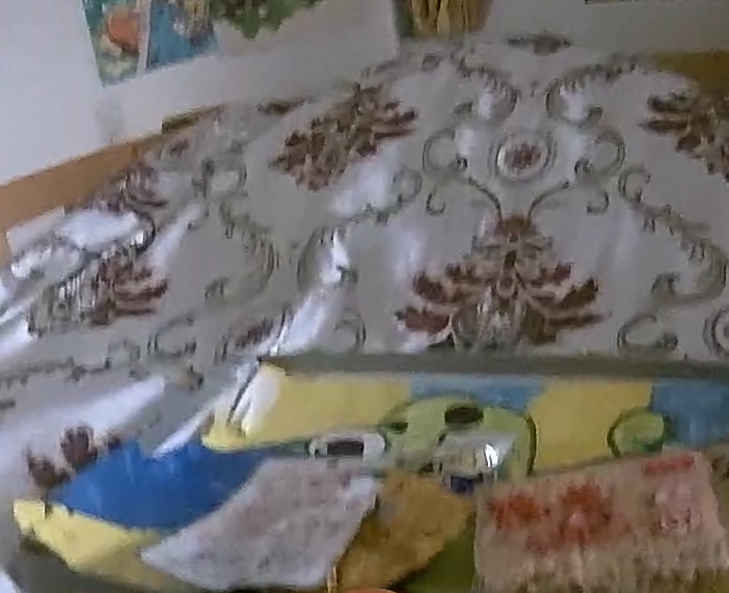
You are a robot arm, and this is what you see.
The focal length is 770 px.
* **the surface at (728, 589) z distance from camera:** 23.2 cm
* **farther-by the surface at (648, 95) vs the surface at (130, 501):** 32.5 cm
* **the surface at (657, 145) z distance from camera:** 68.6 cm
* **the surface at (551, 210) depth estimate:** 67.2 cm
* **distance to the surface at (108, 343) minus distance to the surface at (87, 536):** 25.3 cm
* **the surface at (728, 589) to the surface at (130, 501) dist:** 32.0 cm
